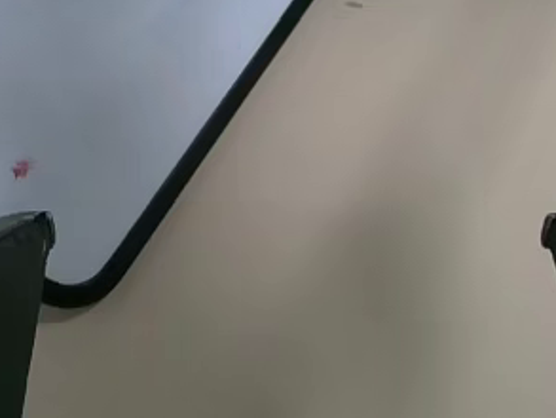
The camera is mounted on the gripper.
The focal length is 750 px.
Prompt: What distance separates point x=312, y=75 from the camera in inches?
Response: Approx. 7.3 inches.

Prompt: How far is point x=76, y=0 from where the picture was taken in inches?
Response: Approx. 6.2 inches.

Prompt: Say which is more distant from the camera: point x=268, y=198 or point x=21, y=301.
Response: Point x=268, y=198.

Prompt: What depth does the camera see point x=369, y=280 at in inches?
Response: Approx. 6.5 inches.

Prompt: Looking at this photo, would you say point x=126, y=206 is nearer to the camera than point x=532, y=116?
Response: Yes.

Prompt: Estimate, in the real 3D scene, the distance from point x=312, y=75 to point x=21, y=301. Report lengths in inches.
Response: Approx. 4.3 inches.

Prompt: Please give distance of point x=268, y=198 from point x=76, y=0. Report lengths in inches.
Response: Approx. 2.4 inches.

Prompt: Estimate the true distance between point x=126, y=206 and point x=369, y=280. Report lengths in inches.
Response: Approx. 2.2 inches.

